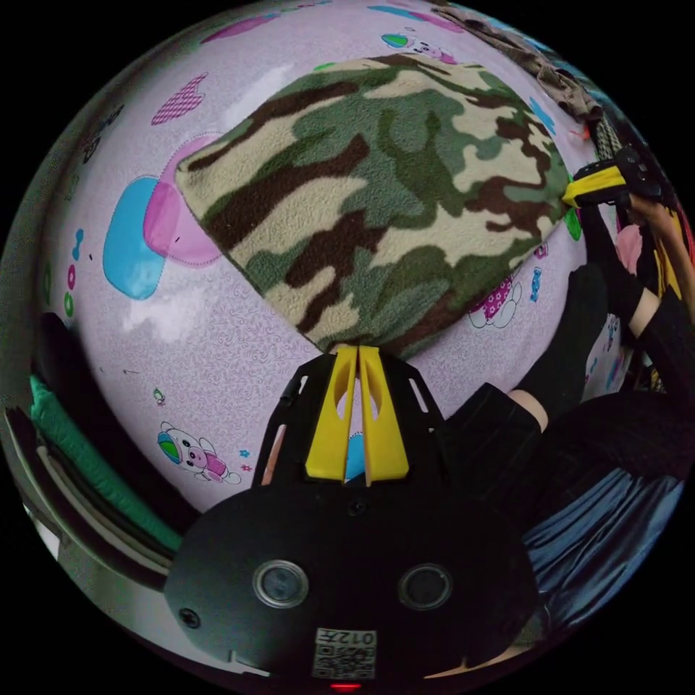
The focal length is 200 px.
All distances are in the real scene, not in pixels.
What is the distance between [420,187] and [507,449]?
277 mm

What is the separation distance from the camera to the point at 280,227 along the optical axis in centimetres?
12.9

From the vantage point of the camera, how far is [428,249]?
0.147m

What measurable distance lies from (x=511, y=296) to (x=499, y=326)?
42 mm

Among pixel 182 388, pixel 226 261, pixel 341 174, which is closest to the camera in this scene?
pixel 341 174

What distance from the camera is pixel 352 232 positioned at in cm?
13.8

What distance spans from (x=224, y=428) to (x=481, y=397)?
336 millimetres

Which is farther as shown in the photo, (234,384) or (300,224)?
(234,384)

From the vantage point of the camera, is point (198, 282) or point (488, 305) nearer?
point (198, 282)

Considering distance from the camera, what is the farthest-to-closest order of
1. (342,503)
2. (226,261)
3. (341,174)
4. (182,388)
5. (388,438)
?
(182,388)
(226,261)
(341,174)
(388,438)
(342,503)

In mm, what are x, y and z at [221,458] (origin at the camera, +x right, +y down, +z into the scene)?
(-189, 156, 242)

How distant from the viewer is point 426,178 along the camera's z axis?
0.400 ft

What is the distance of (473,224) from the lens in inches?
5.47

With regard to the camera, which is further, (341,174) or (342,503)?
(341,174)

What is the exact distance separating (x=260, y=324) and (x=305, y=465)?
15.2cm

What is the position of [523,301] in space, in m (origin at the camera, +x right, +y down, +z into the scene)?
(0.230, -0.068, 0.204)

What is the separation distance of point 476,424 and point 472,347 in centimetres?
9.5

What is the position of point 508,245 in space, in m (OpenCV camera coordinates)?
(0.158, -0.106, 0.147)

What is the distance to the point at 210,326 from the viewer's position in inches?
6.95

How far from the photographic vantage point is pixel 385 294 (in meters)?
0.158

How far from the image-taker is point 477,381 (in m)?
0.236

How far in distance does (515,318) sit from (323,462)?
28.2 centimetres

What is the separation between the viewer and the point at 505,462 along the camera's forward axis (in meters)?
0.168
